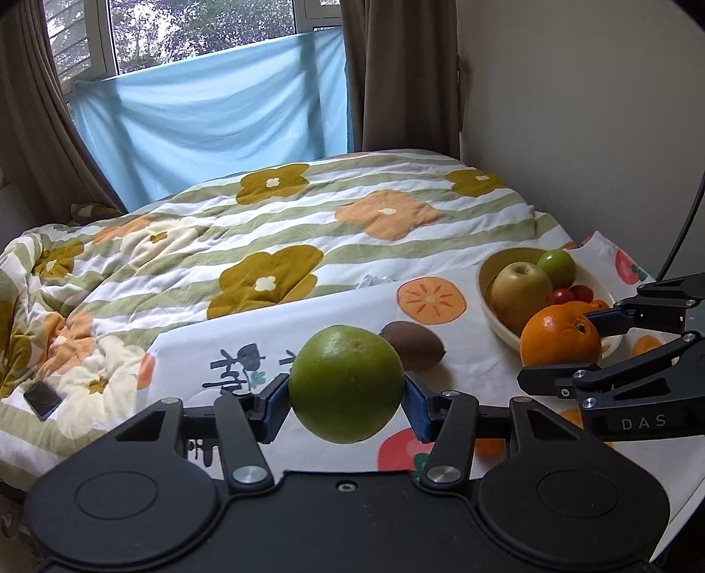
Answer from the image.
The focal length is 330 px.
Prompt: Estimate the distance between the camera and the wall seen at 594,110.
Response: 64.1 centimeters.

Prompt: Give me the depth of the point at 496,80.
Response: 98.3 centimeters.

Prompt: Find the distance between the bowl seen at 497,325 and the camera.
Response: 30.2 centimeters.

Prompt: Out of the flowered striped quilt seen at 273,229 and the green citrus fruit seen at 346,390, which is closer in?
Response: The green citrus fruit.

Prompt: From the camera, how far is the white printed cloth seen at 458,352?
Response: 32.5 centimeters.

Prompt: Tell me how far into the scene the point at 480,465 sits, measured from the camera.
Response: 23.0 centimeters.

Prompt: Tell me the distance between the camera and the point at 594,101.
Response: 62.3 centimeters.

